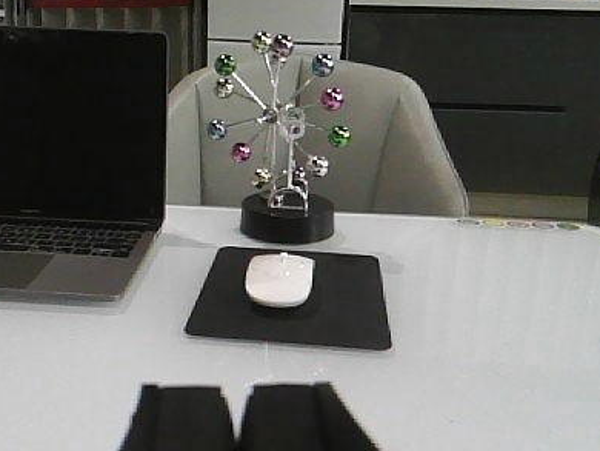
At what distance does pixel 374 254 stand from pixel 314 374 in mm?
259

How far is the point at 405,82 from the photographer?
108.4 cm

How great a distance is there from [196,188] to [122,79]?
0.296 m

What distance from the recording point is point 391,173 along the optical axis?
1023 mm

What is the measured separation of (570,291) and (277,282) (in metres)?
0.274

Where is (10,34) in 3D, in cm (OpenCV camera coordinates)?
(-30.8, -20.3, 78.7)

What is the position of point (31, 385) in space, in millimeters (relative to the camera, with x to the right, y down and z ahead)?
(-184, 110, 505)

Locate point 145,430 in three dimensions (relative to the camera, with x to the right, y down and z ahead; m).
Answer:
(-0.021, 0.028, 0.102)

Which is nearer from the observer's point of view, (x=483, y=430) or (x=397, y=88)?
(x=483, y=430)

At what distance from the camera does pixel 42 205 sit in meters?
0.819

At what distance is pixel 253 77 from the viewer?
109.8cm

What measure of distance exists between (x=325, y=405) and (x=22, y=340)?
50.6 centimetres

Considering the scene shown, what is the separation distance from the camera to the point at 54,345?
0.559 metres

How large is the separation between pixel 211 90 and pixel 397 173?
287mm

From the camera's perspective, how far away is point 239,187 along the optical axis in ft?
3.533

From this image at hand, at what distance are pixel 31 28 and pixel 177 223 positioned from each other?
261 millimetres

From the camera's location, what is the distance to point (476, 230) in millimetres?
878

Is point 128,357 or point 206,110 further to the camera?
point 206,110

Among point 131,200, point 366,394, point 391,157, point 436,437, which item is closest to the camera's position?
point 436,437

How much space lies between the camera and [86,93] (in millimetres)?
798

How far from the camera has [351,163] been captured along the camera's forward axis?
1055mm

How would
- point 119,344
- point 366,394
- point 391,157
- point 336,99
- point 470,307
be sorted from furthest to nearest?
point 391,157 → point 336,99 → point 470,307 → point 119,344 → point 366,394

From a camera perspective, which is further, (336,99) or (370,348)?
(336,99)
